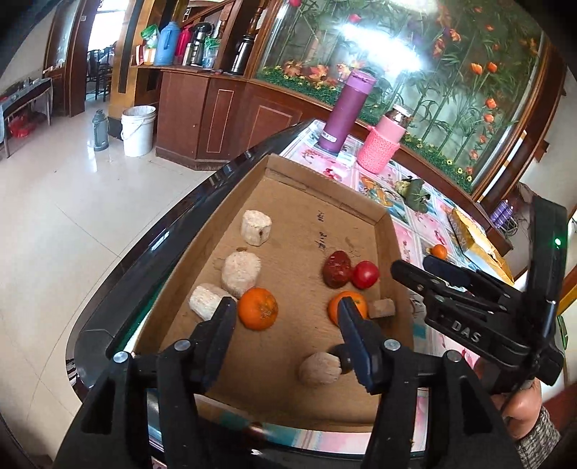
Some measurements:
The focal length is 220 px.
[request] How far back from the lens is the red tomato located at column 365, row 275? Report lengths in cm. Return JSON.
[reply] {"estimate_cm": 22.3}
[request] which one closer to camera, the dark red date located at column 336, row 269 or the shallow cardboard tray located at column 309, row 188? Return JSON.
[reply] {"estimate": "dark red date"}
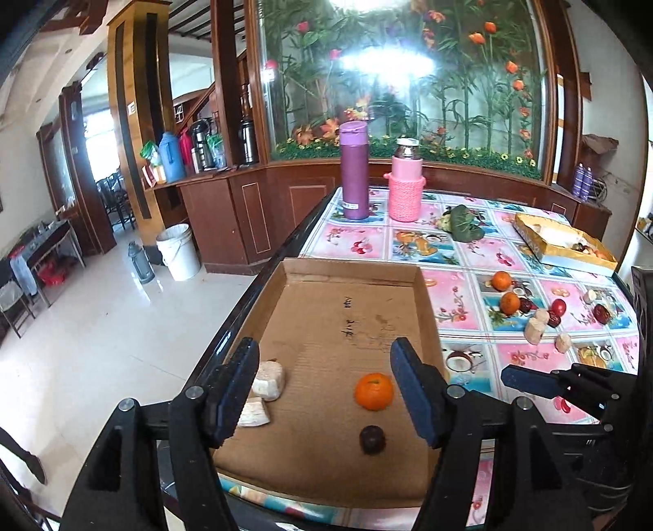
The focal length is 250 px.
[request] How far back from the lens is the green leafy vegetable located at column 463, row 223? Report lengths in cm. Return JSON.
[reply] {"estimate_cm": 45.8}
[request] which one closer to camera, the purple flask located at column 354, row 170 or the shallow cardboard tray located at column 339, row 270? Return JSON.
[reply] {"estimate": "shallow cardboard tray"}
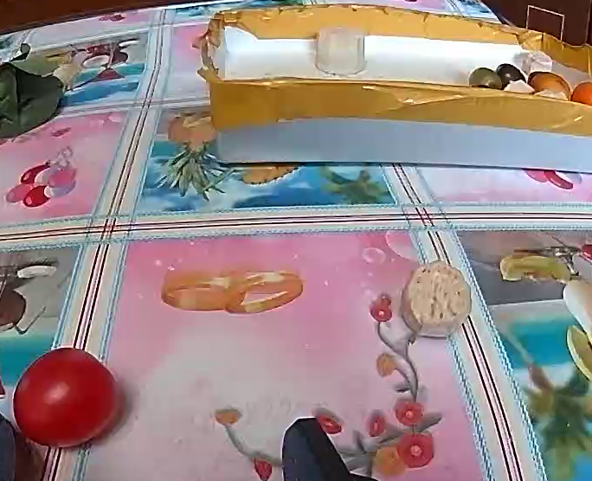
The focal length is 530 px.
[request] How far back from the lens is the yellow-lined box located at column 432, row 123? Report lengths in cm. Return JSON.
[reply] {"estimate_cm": 26.1}
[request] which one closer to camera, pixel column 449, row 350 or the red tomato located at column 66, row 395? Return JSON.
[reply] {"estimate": "red tomato located at column 66, row 395"}
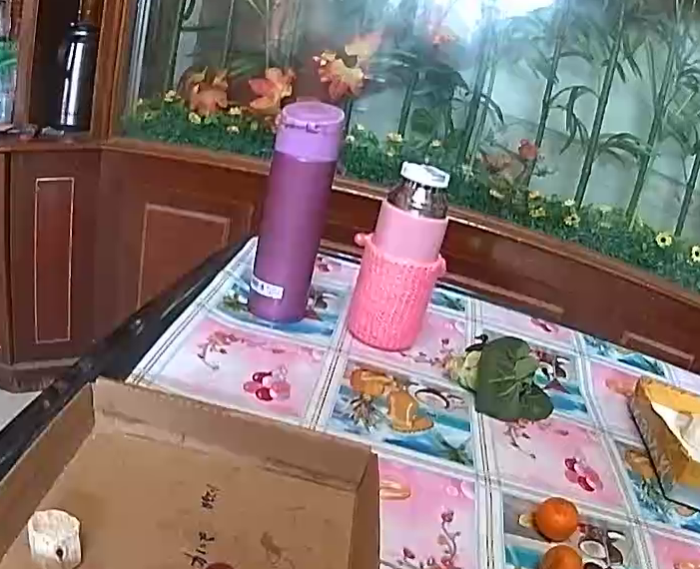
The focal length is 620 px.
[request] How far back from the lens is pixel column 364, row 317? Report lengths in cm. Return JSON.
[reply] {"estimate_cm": 62.7}
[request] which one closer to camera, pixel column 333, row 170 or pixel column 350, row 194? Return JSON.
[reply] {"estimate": "pixel column 333, row 170"}
